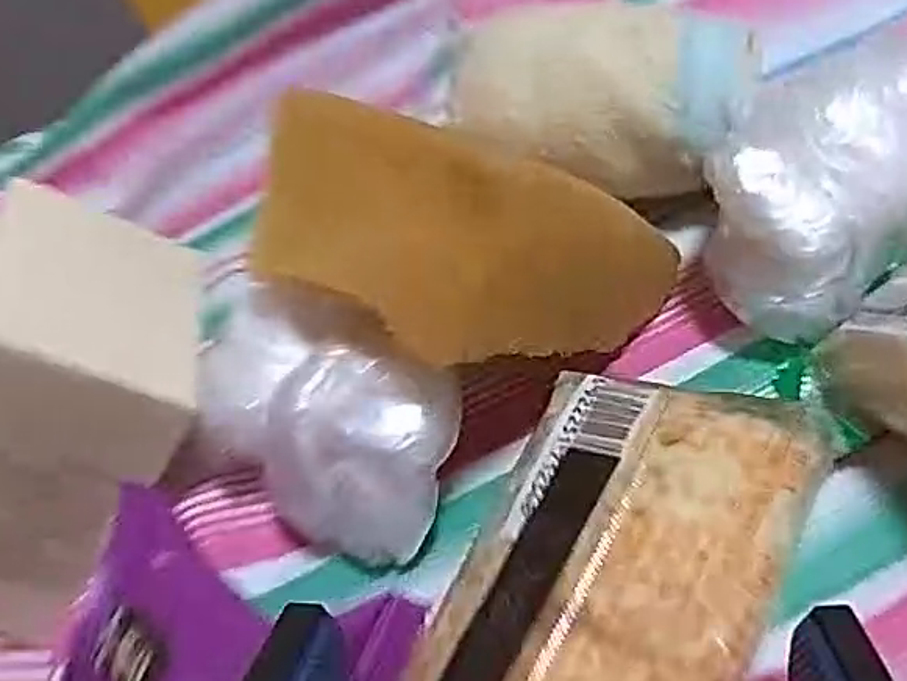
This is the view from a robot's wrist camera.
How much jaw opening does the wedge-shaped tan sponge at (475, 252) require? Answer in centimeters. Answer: about 3 cm
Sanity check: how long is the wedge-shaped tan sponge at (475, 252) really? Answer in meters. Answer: about 0.08 m
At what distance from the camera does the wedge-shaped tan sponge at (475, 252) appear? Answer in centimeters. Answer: about 15 cm
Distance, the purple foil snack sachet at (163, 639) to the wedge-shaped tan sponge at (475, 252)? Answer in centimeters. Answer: about 8 cm
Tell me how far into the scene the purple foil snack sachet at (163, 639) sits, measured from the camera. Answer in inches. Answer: about 5 in
